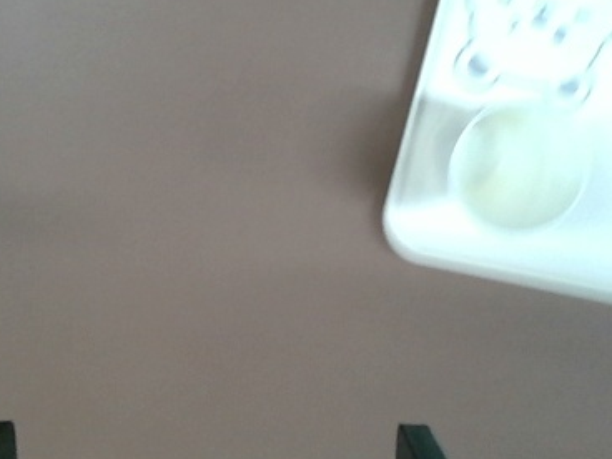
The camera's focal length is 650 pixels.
Q: How far away from the viewer does point x=584, y=52 sit? (in mm) Reply in plain English.
A: By my estimate, point x=584, y=52 is 432 millimetres from the camera.
Q: I'd like to know the distance between point x=419, y=163 and point x=391, y=323. (in mm) Reply in plain English.
A: In the real scene, point x=419, y=163 and point x=391, y=323 are separated by 116 millimetres, point to point.
Q: distance from camera to point x=223, y=416? (in mm) Reply in plain English.
A: The z-distance from the camera to point x=223, y=416 is 471 millimetres.
Q: Measure point x=223, y=416 to point x=235, y=451, straight line. (in mm) Reply in plain English.
A: A straight line from point x=223, y=416 to point x=235, y=451 would be 30 millimetres long.
Q: Point x=419, y=163 is how far from the camera? (in mm) Reply in plain English.
A: The distance from the camera to point x=419, y=163 is 433 millimetres.
Q: How far is point x=572, y=140 from me, looking through this camera? (in mm) Reply in plain English.
A: The camera is separated from point x=572, y=140 by 445 millimetres.
Q: So is point x=235, y=451 further from the camera than 300 millimetres, would you say? True or false?
A: true
Q: Tell me the distance from the camera to point x=448, y=413. (in mm) Reply in plain English.
A: The scene depth at point x=448, y=413 is 487 millimetres.
